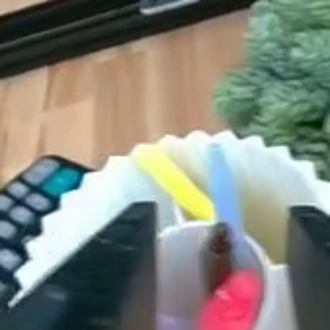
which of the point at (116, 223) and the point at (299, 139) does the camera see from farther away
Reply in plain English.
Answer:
It would be the point at (299, 139).
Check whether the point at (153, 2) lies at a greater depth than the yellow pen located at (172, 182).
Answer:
yes
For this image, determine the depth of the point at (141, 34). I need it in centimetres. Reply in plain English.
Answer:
Close to 52.0 cm.
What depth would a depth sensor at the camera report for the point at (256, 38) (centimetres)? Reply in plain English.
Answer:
About 26.8 cm from the camera.
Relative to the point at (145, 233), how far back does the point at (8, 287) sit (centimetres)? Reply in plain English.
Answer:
Around 26.7 cm, I think.
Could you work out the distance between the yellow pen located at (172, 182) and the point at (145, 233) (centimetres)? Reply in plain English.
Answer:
Around 15.7 cm.
